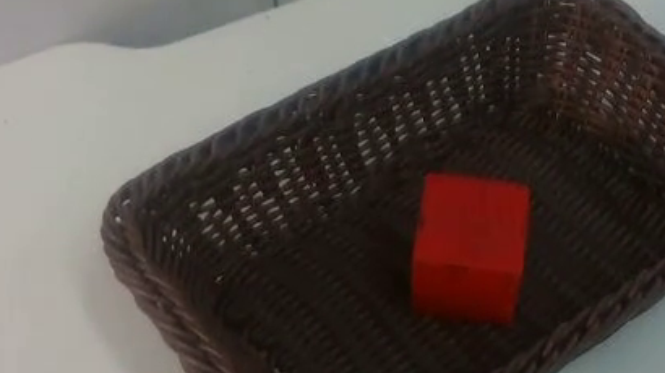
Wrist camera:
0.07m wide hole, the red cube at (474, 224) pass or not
yes
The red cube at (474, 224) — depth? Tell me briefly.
The depth of the red cube at (474, 224) is 0.447m.
